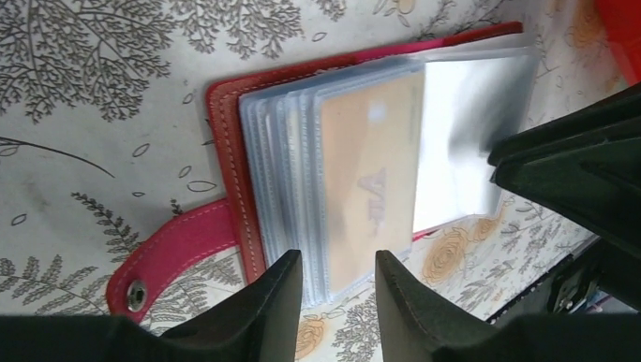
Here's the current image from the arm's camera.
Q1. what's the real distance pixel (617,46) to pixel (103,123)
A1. 0.246 m

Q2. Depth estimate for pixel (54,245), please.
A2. 0.125 m

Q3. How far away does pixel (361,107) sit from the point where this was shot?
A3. 0.143 m

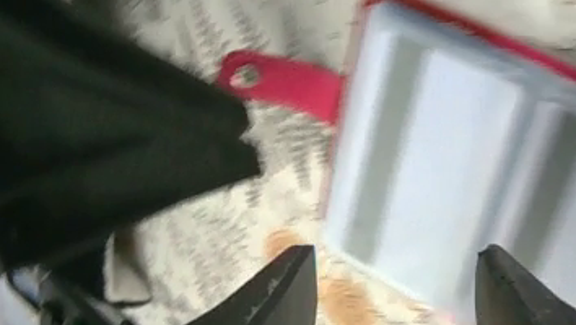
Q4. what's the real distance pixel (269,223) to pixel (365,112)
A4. 0.106 m

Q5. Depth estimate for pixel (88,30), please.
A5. 0.228 m

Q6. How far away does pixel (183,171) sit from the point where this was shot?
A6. 0.217 m

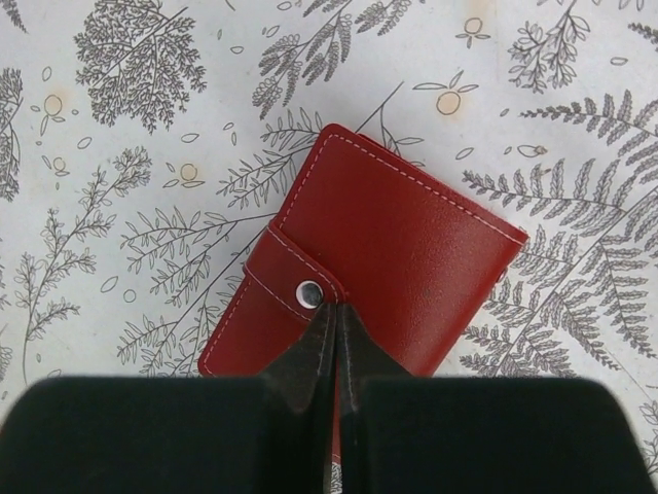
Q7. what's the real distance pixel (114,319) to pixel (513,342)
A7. 0.170 m

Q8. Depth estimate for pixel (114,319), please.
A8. 0.202 m

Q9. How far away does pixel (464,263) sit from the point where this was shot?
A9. 0.139 m

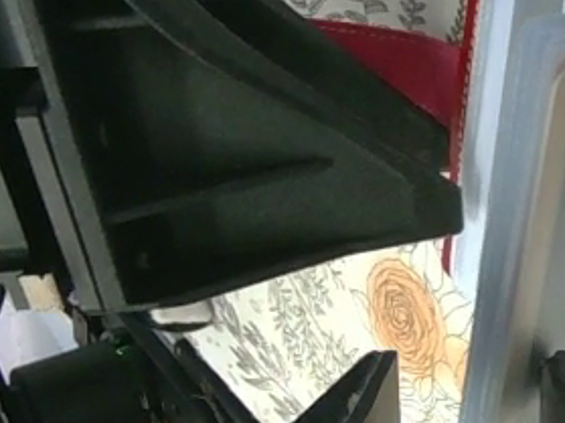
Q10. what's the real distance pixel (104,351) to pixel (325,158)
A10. 0.326 m

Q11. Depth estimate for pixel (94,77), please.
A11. 0.186 m

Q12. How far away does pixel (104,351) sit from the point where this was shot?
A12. 0.493 m

